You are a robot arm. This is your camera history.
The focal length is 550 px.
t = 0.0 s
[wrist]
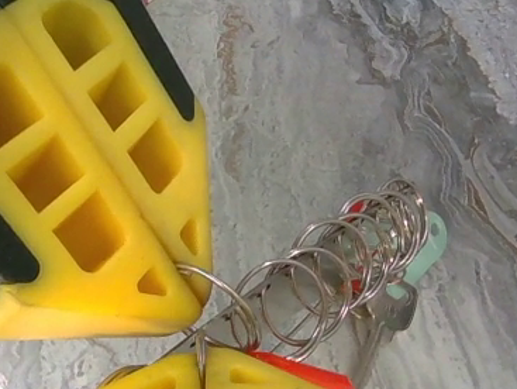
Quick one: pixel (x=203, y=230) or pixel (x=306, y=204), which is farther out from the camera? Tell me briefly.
Comparing pixel (x=203, y=230) and pixel (x=306, y=204), the more distant object is pixel (x=306, y=204).

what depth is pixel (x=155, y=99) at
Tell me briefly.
The distance between the lens and pixel (x=155, y=99) is 9.7 centimeters.

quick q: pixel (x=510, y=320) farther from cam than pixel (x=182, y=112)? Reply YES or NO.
YES

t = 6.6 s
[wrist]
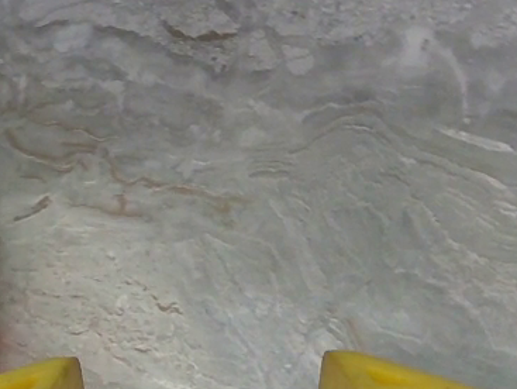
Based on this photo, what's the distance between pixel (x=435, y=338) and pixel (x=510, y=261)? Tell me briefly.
The segment joining pixel (x=435, y=338) and pixel (x=510, y=261) has a length of 3.7 centimeters.

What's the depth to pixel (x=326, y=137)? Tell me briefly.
The camera sees pixel (x=326, y=137) at a depth of 22.6 centimeters.

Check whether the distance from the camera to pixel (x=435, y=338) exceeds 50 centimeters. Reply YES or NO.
NO

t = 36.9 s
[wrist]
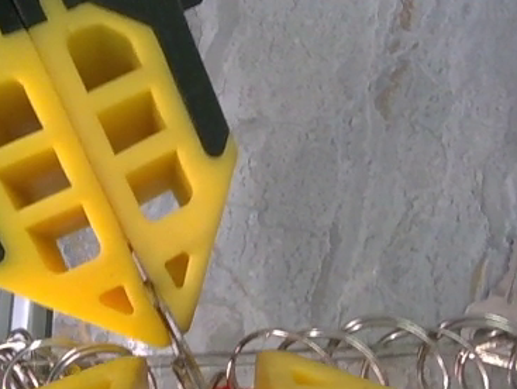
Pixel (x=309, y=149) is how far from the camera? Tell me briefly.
Pixel (x=309, y=149) has a depth from the camera of 26.2 centimeters.

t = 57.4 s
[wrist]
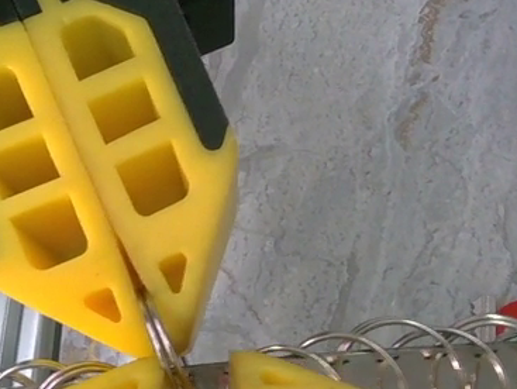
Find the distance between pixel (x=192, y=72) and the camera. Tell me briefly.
Relative to the camera, pixel (x=192, y=72) sits at a depth of 9.3 centimeters.

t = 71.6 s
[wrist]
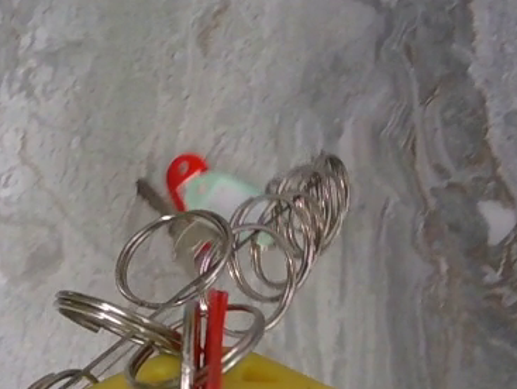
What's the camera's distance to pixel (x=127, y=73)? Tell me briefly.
Pixel (x=127, y=73) is at a depth of 26.4 centimeters.

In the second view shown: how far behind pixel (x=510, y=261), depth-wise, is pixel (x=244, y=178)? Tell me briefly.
Along the optical axis, pixel (x=244, y=178) is offset behind pixel (x=510, y=261) by 3.6 centimeters.

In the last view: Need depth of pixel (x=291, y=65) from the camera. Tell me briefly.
The distance between the lens and pixel (x=291, y=65) is 28.0 centimeters.

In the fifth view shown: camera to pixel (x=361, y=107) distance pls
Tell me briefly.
Pixel (x=361, y=107) has a depth from the camera of 28.1 centimeters.

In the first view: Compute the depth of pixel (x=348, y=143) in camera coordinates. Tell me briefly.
Pixel (x=348, y=143) lies at roughly 28.5 centimeters from the camera.

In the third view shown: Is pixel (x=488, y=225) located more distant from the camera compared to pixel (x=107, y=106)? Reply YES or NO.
YES

